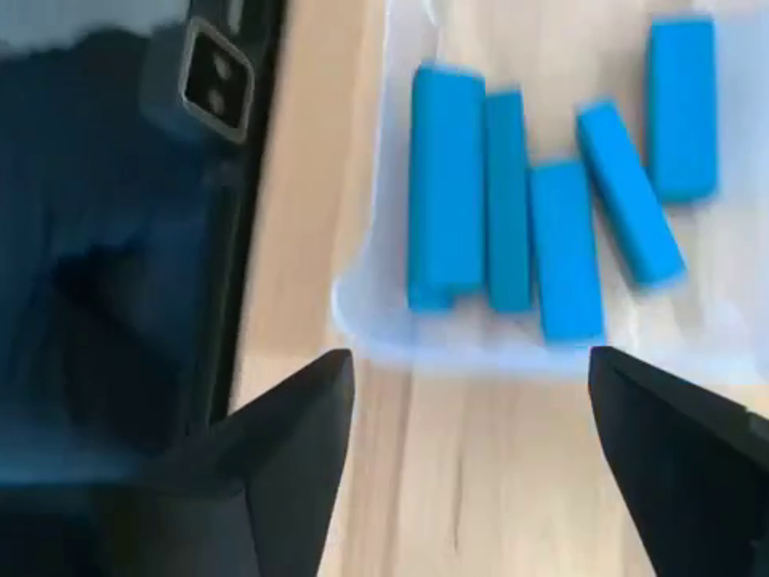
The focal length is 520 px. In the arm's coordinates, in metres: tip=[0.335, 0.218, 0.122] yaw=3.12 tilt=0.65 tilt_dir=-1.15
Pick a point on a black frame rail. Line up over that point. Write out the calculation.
Black frame rail: pixel (237, 209)
Spot straight below the gripper: (532, 388)
Gap right in the image: about -0.146 m
Gap up in the image: about 0.092 m
Image right, in the arm's axes = (cos(yaw), sin(yaw)) = (cos(3.12), sin(3.12)) = (-1.000, 0.022)
Image up, in the arm's axes = (-sin(yaw), cos(yaw)) = (-0.022, -1.000)
Move = gap right * image right + gap up * image up = -0.146 * (-1.000, 0.022) + 0.092 * (-0.022, -1.000) = (0.144, -0.095) m
Target = tip + move = (0.335, 0.218) + (0.144, -0.095) = (0.479, 0.123) m
Length of the move = sqrt(0.144^2 + (-0.095)^2) = 0.173 m
Lined up to begin with (within 0.02 m)? 0.173 >= 0.02, so no
